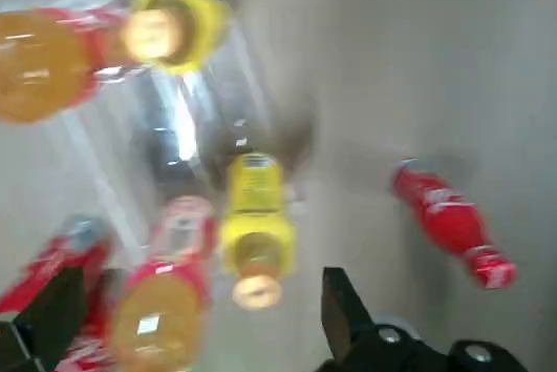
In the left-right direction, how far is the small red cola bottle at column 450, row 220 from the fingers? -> Right 209 mm.
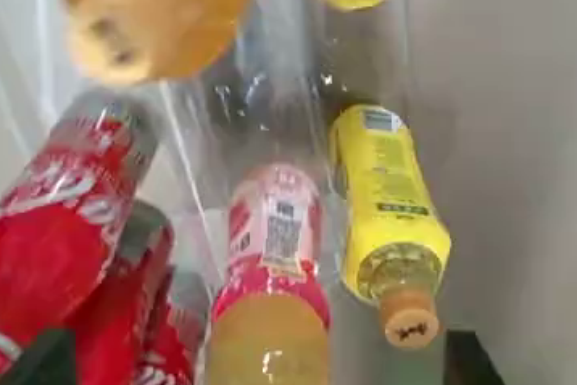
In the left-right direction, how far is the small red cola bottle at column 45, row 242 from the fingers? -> Left 91 mm.
